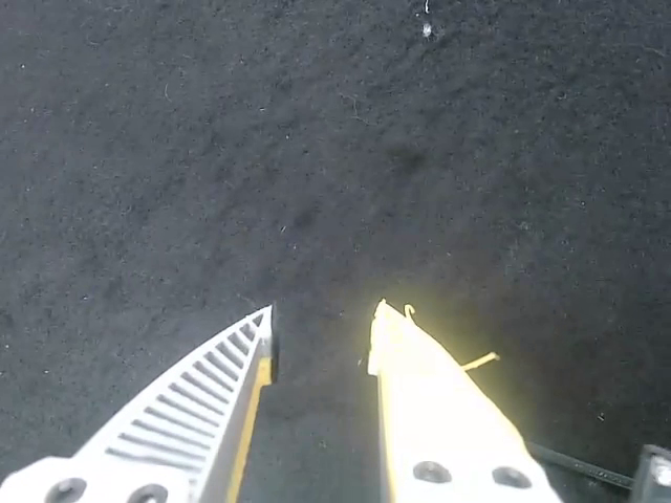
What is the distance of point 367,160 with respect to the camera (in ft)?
0.745

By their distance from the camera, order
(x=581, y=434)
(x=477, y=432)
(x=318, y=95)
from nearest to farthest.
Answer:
(x=477, y=432) < (x=581, y=434) < (x=318, y=95)

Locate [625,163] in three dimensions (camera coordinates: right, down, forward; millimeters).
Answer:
(134, -36, 213)

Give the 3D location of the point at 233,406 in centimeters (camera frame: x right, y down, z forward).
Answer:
(-1.7, 3.0, 8.9)

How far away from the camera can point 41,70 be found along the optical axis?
0.841 feet

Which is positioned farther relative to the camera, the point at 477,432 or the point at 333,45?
the point at 333,45

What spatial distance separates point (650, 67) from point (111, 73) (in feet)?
0.862

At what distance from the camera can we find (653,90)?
0.708 feet

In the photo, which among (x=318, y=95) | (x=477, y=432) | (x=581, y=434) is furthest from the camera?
(x=318, y=95)

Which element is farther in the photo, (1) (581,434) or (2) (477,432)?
(1) (581,434)

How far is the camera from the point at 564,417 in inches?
7.94

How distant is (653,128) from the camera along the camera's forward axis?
0.213 meters

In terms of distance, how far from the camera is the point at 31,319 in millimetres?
237

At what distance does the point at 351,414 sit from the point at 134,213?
0.142 meters

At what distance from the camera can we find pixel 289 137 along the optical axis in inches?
9.20

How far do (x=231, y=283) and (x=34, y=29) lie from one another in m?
0.182

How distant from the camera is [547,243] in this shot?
0.212 metres

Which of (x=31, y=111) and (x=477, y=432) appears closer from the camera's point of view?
(x=477, y=432)

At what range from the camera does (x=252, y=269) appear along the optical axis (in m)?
0.226

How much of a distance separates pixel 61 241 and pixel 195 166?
0.256 feet

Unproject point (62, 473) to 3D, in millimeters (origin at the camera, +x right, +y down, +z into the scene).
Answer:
(-38, 33, 69)

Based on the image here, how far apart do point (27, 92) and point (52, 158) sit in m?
0.042

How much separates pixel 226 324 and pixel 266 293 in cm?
2.4
